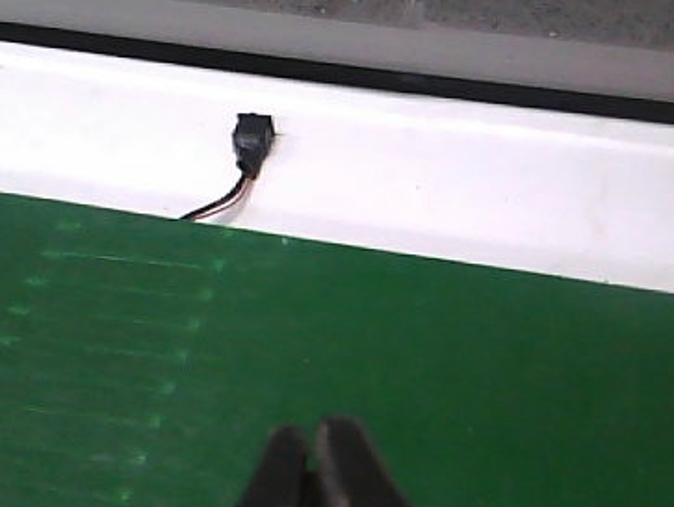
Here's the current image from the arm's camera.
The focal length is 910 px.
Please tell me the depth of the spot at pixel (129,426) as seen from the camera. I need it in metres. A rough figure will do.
0.33m
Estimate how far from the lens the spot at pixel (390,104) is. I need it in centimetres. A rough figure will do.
53cm
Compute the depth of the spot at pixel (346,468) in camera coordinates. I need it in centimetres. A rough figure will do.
10cm
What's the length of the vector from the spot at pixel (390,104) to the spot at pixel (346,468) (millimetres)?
447mm
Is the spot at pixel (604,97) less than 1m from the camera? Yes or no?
Yes
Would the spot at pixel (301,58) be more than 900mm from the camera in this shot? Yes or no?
No
